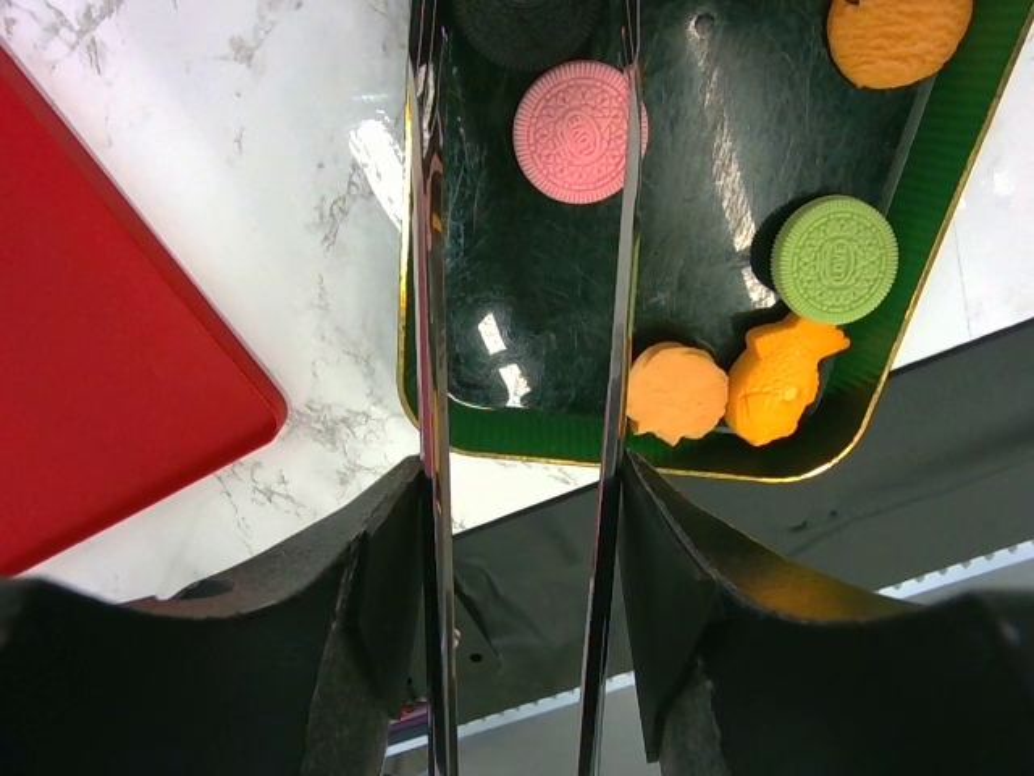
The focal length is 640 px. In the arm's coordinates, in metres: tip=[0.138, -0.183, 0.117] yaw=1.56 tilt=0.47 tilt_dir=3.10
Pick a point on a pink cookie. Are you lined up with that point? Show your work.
Pink cookie: pixel (572, 113)
Spot straight below the gripper: (517, 328)
Offset right in the picture: about 0.018 m
Offset up in the picture: about 0.076 m
Picture right, in the arm's axes = (cos(yaw), sin(yaw)) = (cos(1.56), sin(1.56)) = (0.011, 1.000)
Picture up, in the arm's axes = (-sin(yaw), cos(yaw)) = (-1.000, 0.011)
Move = offset right * picture right + offset up * picture up = 0.018 * (0.011, 1.000) + 0.076 * (-1.000, 0.011) = (-0.076, 0.019) m
New position = tip + move = (0.138, -0.183) + (-0.076, 0.019) = (0.062, -0.164) m
Length of the move = sqrt((-0.076)^2 + 0.019^2) = 0.078 m
Lined up (within 0.02 m)? 0.078 >= 0.02, so no
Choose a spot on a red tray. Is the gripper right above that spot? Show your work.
Red tray: pixel (131, 392)
Spot straight below the gripper: (517, 328)
Offset right in the picture: about -0.158 m
Offset up in the picture: about -0.027 m
Picture right, in the arm's axes = (cos(yaw), sin(yaw)) = (cos(1.56), sin(1.56)) = (0.011, 1.000)
Picture up, in the arm's axes = (-sin(yaw), cos(yaw)) = (-1.000, 0.011)
Move = offset right * picture right + offset up * picture up = -0.158 * (0.011, 1.000) + (-0.027) * (-1.000, 0.011) = (0.025, -0.158) m
New position = tip + move = (0.138, -0.183) + (0.025, -0.158) = (0.163, -0.341) m
Length of the move = sqrt(0.025^2 + (-0.158)^2) = 0.160 m
Lined up (within 0.02 m)? 0.160 >= 0.02, so no
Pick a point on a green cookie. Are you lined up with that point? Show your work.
Green cookie: pixel (834, 254)
Spot straight below the gripper: (517, 328)
Offset right in the picture: about 0.111 m
Offset up in the picture: about 0.031 m
Picture right, in the arm's axes = (cos(yaw), sin(yaw)) = (cos(1.56), sin(1.56)) = (0.011, 1.000)
Picture up, in the arm's axes = (-sin(yaw), cos(yaw)) = (-1.000, 0.011)
Move = offset right * picture right + offset up * picture up = 0.111 * (0.011, 1.000) + 0.031 * (-1.000, 0.011) = (-0.030, 0.111) m
New position = tip + move = (0.138, -0.183) + (-0.030, 0.111) = (0.108, -0.072) m
Length of the move = sqrt((-0.030)^2 + 0.111^2) = 0.115 m
Lined up (within 0.02 m)? 0.115 >= 0.02, so no
